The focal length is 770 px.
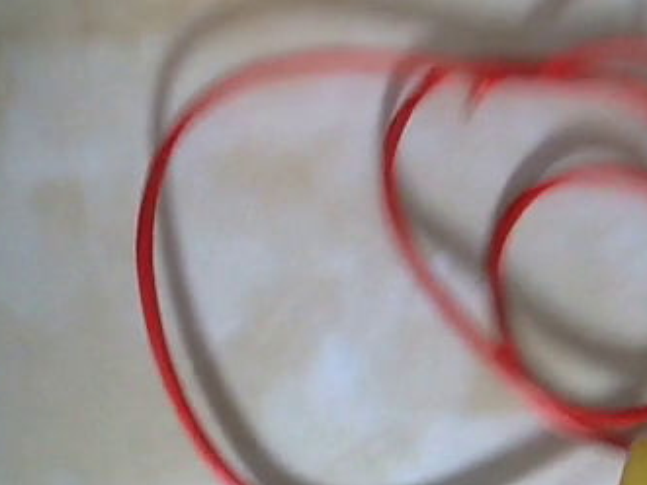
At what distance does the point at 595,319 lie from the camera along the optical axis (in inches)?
6.72

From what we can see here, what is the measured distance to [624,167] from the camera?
0.18 meters

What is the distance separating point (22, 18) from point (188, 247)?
0.200 ft

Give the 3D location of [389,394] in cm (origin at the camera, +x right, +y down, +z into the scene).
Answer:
(1.3, 3.0, 15.9)

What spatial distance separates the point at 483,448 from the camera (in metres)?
0.16

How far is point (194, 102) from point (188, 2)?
2.4 cm

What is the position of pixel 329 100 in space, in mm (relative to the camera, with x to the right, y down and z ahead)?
(1, -31, 168)

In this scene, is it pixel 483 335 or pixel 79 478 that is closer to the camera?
pixel 79 478

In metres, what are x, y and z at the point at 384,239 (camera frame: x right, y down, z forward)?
(0.013, -0.001, 0.165)

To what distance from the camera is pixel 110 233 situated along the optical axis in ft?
0.50

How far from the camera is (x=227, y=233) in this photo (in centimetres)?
15.8

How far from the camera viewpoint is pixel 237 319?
0.15 metres

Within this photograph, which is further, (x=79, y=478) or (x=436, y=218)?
(x=436, y=218)

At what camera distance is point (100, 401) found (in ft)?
0.48

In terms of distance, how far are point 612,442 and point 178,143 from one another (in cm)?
11.0

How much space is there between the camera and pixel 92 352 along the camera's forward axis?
149mm

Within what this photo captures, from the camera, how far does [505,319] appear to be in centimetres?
16.6

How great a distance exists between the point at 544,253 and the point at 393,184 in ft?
0.12

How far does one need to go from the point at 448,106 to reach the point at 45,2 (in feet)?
0.30

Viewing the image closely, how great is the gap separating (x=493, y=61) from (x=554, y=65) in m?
0.01
